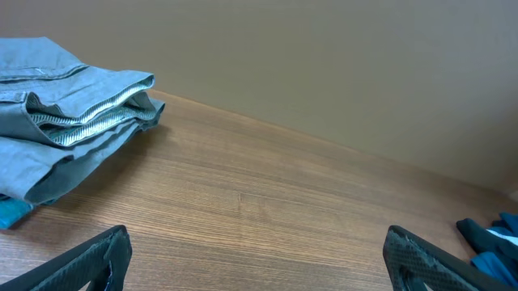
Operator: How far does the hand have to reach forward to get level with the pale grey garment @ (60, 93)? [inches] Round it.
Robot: 9 inches
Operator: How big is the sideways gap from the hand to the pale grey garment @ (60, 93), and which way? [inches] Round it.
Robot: Left by 9 inches
